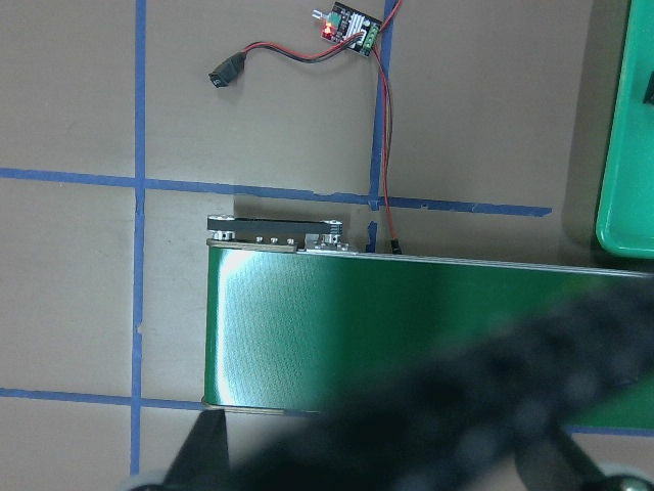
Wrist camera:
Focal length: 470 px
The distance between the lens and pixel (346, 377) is 44cm.
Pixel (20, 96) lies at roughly 47cm from the camera.
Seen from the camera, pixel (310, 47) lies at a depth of 47cm.
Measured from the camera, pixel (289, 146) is 48cm away.
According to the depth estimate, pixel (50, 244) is 49cm from the camera.
